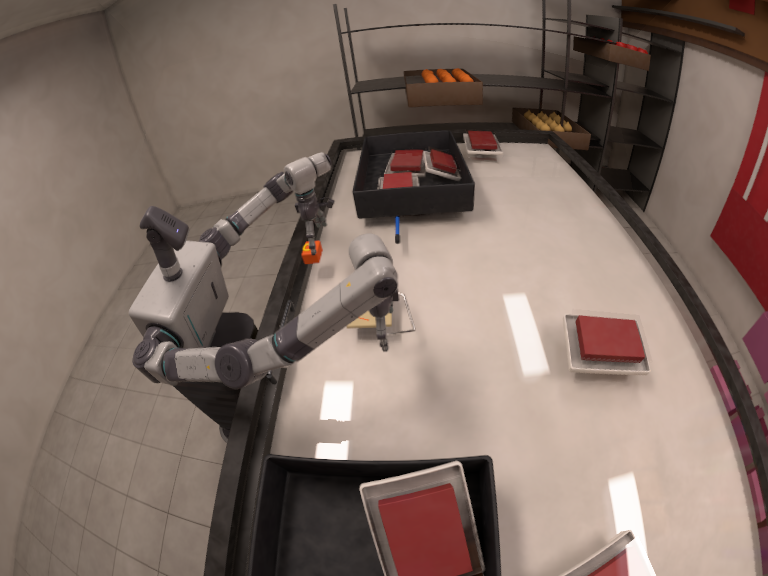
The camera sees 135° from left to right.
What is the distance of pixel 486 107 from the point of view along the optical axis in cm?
305.0

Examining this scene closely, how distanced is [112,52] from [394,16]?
3424 millimetres

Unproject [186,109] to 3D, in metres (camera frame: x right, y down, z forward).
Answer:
(-2.373, -2.145, 2.997)

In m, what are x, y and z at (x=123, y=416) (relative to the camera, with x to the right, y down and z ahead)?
(-1.967, 0.970, 1.767)

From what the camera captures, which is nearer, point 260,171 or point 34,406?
point 34,406

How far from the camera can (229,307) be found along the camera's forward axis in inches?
96.32

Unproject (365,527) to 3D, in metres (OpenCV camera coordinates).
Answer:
(-0.041, 0.527, 0.581)

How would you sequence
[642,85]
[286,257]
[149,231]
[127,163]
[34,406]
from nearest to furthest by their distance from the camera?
[149,231], [286,257], [34,406], [642,85], [127,163]

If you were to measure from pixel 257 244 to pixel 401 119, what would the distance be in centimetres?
202.0

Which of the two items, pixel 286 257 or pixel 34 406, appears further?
pixel 34 406

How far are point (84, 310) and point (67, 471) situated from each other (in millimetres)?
1670

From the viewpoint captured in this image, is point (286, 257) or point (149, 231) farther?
point (286, 257)

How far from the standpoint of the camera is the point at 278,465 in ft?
2.119

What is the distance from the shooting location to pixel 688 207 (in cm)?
202.6

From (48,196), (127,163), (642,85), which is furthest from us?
(127,163)

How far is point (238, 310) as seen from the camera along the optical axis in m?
2.411

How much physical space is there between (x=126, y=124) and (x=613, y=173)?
5814 millimetres

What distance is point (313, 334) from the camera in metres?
0.610

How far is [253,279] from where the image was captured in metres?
2.652

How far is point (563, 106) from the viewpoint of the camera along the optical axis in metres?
2.125

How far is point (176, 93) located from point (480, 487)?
4.440 metres

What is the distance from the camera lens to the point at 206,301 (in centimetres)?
96.5

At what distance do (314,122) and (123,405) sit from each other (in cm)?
333.3
